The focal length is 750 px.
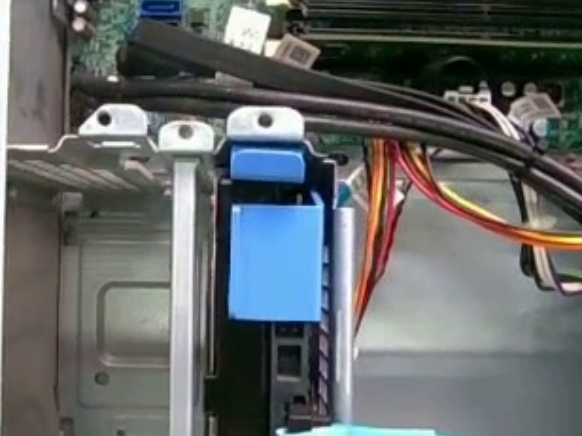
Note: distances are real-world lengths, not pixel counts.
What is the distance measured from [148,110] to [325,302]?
0.11m

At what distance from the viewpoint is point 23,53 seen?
0.25 meters

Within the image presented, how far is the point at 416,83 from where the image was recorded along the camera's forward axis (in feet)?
0.97

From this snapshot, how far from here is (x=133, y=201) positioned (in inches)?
12.51

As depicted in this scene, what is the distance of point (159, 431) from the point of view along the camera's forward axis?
31.4 cm

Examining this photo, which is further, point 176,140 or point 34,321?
point 34,321

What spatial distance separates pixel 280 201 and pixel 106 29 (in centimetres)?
16.8

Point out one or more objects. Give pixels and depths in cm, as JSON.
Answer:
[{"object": "blue-framed silver-grey disk", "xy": [274, 263], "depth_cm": 16.9}]

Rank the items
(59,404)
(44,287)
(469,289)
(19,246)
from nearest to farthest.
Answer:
(19,246) < (44,287) < (59,404) < (469,289)

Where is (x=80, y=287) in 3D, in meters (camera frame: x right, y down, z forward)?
(-0.090, 0.030, 0.316)

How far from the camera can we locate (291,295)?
0.552 ft

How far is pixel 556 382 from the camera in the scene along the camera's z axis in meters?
0.33

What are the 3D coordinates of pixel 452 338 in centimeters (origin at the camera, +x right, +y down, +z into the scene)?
(7.0, 5.3, 32.9)

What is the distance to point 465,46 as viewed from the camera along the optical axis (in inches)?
11.29

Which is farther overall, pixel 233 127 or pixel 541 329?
pixel 541 329

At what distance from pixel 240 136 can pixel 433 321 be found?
189mm

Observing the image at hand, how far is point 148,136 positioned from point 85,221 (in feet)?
0.52

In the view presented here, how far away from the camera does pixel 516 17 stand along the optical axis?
313 mm
